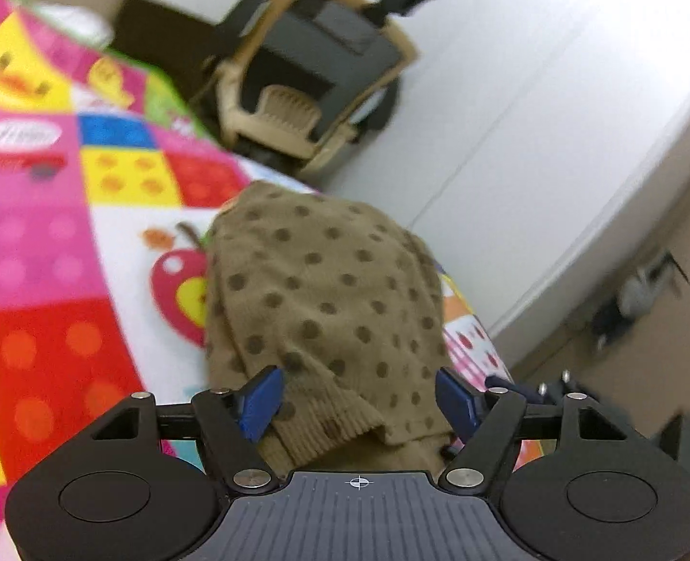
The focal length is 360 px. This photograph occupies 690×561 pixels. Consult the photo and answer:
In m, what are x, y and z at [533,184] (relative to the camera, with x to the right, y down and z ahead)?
(0.424, -0.219, 0.713)

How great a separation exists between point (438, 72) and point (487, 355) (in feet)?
2.919

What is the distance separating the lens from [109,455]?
5.7 centimetres

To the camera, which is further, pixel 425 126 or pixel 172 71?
pixel 172 71

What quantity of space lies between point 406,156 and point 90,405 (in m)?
1.011

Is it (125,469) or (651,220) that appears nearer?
(125,469)

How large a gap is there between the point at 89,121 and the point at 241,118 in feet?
2.089

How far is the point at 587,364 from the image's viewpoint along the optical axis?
94.7 centimetres

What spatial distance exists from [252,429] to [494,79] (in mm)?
1013

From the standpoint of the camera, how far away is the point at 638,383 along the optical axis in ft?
2.597

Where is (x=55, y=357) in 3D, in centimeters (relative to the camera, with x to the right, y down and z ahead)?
(-15.0, 3.9, 13.8)

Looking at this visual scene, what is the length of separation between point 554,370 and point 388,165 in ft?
2.868

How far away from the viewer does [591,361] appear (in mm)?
938

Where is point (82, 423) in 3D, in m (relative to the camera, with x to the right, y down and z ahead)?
(-0.126, 0.067, 0.127)

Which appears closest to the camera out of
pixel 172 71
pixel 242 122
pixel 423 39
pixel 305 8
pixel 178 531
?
pixel 178 531

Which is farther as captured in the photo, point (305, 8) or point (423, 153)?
point (423, 153)

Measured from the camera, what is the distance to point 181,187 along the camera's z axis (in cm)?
31.6

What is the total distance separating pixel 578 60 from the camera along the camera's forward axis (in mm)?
620

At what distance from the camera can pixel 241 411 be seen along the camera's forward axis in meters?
0.097

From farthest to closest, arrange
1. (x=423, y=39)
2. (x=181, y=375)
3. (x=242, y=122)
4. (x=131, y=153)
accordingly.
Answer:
1. (x=423, y=39)
2. (x=242, y=122)
3. (x=131, y=153)
4. (x=181, y=375)

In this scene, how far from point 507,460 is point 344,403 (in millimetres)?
89

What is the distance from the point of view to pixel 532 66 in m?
0.719

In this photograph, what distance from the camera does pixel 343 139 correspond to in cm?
107.0
